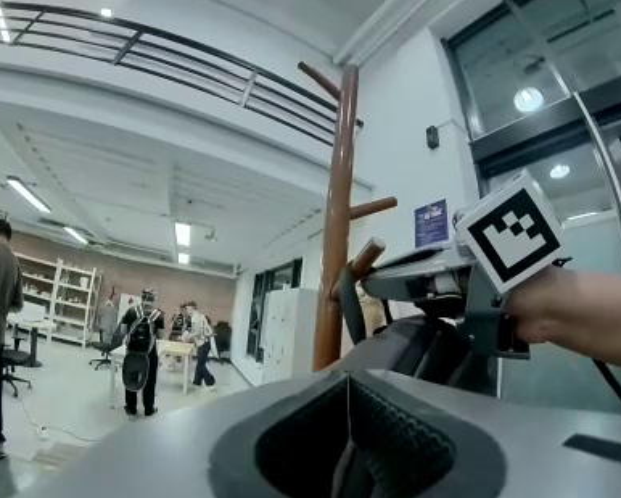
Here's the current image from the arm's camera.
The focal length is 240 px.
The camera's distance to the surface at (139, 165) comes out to 2.39 metres.
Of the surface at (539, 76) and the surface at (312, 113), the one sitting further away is the surface at (312, 113).
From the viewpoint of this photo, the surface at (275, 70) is 2.59 metres away.
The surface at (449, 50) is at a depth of 2.15 metres.
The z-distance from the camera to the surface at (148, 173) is 2.51 metres.
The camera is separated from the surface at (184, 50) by 2.02 metres.
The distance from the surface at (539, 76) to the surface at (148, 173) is 4.01 metres.
